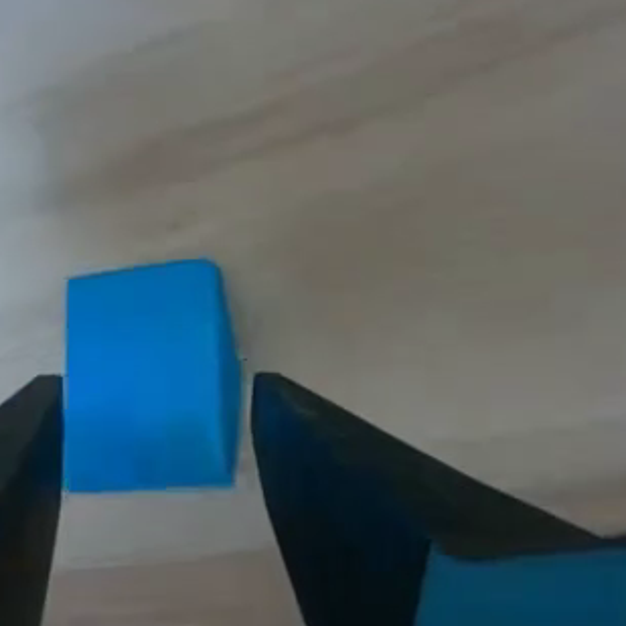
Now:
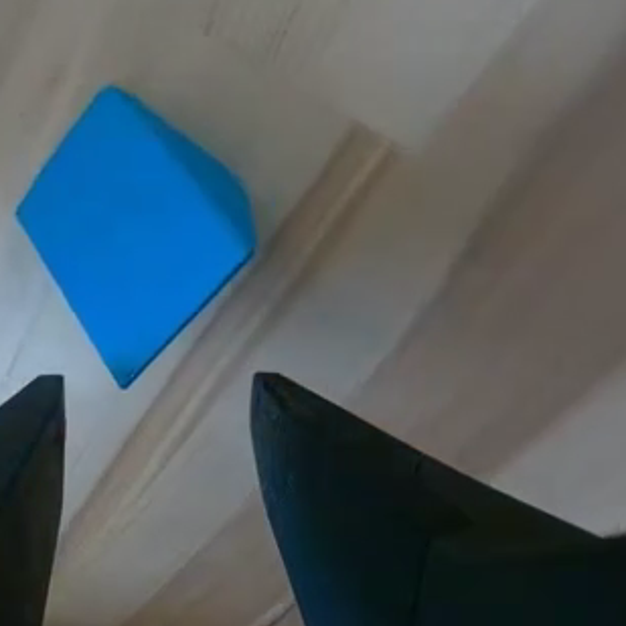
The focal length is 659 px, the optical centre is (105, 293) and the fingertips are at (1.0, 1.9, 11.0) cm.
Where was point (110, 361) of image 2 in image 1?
[72, 468]
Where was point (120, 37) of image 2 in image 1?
[251, 239]
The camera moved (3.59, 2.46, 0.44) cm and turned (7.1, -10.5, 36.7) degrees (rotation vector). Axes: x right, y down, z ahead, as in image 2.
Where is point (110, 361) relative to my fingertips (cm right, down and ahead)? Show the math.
Same point in image 1: (72, 468)
Lens distortion: small
With the camera's turn undone = (72, 468) rotated by (-7.1, 10.5, -36.7) degrees = (332, 504)
Parallax in x = 332 - 110 = 222 px
Pixels from centre = 332 - 105 = 227 px
Depth = (focal length * move right - pixels from centre * move ahead) / parallax = (659 * 3.59 - 227 * 0.44) / 222 = (2365.81 - 99.88) / 222 = 2265.93 / 222 = 10.2 cm
Right of the camera = (x - centre x) * depth / focal length = (110 - 105) * 10.2 / 659 = 0.1 cm
Down from the camera = (y - centre y) * depth / focal length = (361 - 293) * 10.2 / 659 = 1.1 cm
Offset = (right, down, depth) - fingertips = (0.1, 1.1, 10.2) - (1.0, 1.9, 11.0) = (-0.9, -0.8, -0.8) cm
Is that point where the fingertips would close? maybe
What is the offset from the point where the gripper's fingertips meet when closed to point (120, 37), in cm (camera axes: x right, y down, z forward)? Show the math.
Same point in image 1: (251, 239)
Lens distortion: small
With the camera's turn undone = (251, 239) rotated by (-7.1, 10.5, -36.7) degrees = (334, 197)
Parallax in x = 334 - 120 = 214 px
Pixels from centre = 334 - 105 = 229 px
Depth = (focal length * move right - pixels from centre * move ahead) / parallax = (659 * 3.59 - 229 * 0.44) / 214 = (2365.81 - 100.76) / 214 = 2265.05 / 214 = 10.6 cm
Right of the camera = (x - centre x) * depth / focal length = (120 - 105) * 10.6 / 659 = 0.2 cm
Down from the camera = (y - centre y) * depth / focal length = (37 - 293) * 10.6 / 659 = -4.1 cm
Offset = (right, down, depth) - fingertips = (0.2, -4.1, 10.6) - (1.0, 1.9, 11.0) = (-0.8, -6.0, -0.4) cm
Is that point where the fingertips would close? no
